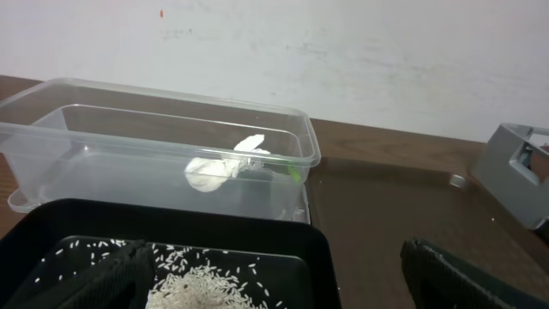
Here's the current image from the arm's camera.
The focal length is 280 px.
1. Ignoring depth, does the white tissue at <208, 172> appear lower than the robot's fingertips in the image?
No.
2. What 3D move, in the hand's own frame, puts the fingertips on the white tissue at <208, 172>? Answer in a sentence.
It's 6.6 centimetres left, 6.3 centimetres down and 16.7 centimetres forward in the gripper's frame.
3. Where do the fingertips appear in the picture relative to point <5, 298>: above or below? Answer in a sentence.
In the picture, the fingertips are above point <5, 298>.
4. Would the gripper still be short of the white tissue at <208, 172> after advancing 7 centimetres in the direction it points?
yes
